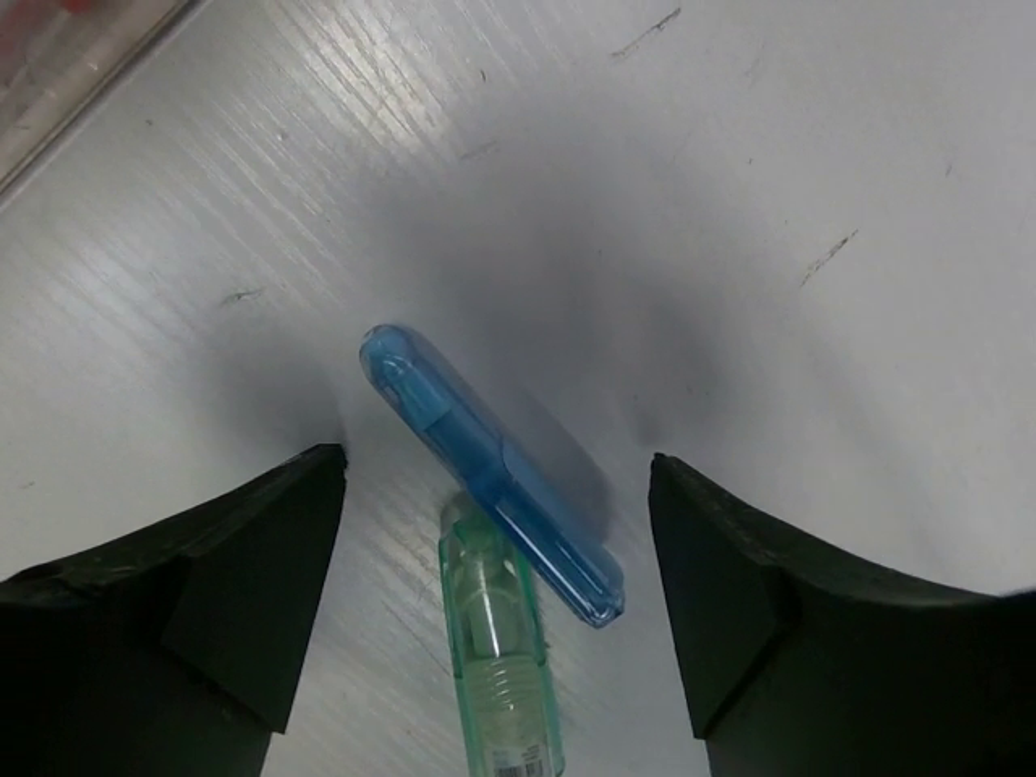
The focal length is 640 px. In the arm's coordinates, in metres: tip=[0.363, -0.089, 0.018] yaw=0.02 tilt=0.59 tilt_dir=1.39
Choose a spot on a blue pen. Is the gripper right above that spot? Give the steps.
Blue pen: pixel (405, 368)
Where the gripper would land: (492, 465)
Gap right in the picture: about -0.018 m
Gap up in the picture: about 0.025 m
Picture right, in the arm's axes = (cos(yaw), sin(yaw)) = (cos(0.02), sin(0.02)) = (1.000, 0.020)
Picture up, in the arm's axes = (-sin(yaw), cos(yaw)) = (-0.020, 1.000)
Move = gap right * picture right + gap up * picture up = -0.018 * (1.000, 0.020) + 0.025 * (-0.020, 1.000) = (-0.018, 0.025) m
Goal = tip + move = (0.363, -0.089) + (-0.018, 0.025) = (0.345, -0.064) m
Distance to move = sqrt((-0.018)^2 + 0.025^2) = 0.031 m
Lined up (within 0.02 m)? 0.031 >= 0.02, so no
